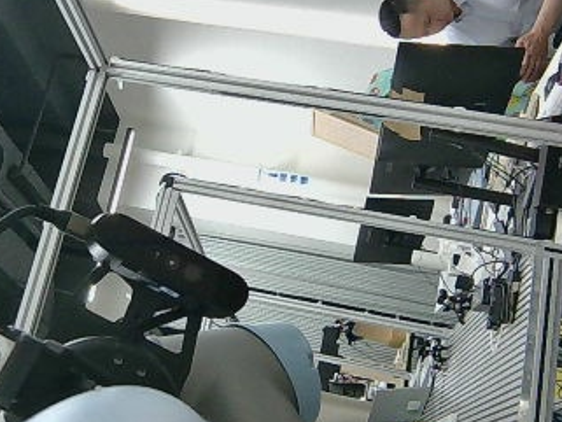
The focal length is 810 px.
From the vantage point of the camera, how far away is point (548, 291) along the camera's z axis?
1.853 metres

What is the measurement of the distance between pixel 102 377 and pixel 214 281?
91 millimetres

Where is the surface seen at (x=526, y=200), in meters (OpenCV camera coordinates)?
(0.627, -0.028, 2.154)

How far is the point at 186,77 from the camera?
144.6 cm

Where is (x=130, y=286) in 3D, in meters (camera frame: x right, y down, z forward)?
(-0.099, 0.050, 0.528)

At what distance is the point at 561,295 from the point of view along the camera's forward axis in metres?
1.860

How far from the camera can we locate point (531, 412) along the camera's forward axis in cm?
173.1

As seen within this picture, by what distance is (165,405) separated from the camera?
0.192 m

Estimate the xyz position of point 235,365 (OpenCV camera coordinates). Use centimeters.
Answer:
(-3.6, 12.2, 64.2)

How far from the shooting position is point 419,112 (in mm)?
1402

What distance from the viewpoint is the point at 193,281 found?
0.488 meters

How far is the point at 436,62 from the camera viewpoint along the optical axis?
2143 millimetres

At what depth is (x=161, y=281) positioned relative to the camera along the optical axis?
489 millimetres
